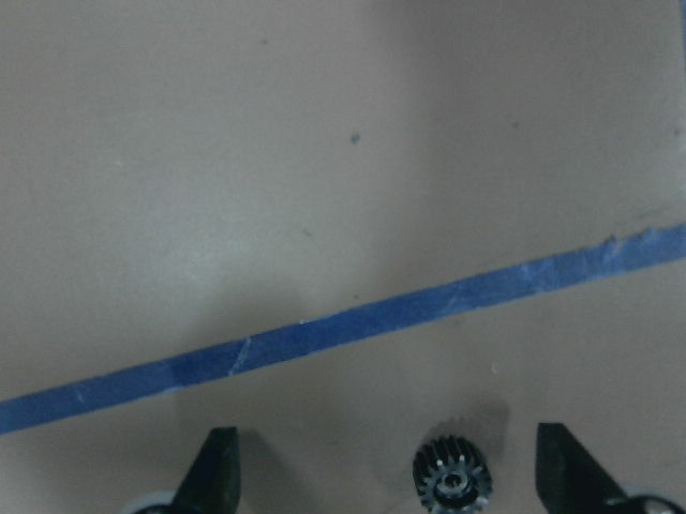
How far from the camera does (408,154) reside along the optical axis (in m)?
0.130

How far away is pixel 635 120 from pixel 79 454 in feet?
0.598

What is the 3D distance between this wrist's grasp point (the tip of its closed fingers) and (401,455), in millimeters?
11

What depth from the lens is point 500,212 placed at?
13.4 centimetres

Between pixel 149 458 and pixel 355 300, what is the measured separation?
0.078 metres

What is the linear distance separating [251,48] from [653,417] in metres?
0.157

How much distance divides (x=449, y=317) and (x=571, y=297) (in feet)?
0.116

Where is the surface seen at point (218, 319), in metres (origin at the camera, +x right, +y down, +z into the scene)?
(-0.036, 0.018, 0.138)

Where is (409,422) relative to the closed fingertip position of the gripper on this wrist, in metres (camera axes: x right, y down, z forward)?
(0.007, -0.009, -0.012)

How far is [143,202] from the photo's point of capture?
0.130 m

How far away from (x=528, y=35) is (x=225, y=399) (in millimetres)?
128

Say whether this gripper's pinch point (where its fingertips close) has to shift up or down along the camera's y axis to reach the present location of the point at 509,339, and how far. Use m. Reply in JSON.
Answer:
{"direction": "up", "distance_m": 0.034}

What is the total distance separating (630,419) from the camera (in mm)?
151

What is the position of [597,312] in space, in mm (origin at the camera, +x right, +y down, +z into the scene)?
(72, 16, 142)

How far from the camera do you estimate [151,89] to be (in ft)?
0.405

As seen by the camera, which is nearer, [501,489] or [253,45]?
[253,45]

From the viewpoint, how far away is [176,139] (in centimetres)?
12.7

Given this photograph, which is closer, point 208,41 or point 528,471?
point 208,41

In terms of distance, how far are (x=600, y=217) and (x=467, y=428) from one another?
0.237 feet

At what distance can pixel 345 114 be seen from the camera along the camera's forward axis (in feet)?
0.416

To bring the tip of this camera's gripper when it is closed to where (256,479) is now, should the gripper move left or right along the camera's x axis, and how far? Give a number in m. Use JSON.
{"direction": "left", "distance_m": 0.040}

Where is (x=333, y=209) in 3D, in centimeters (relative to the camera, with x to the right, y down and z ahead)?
(-0.4, -1.2, 13.2)

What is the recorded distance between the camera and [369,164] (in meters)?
0.130

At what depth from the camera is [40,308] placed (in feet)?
0.445
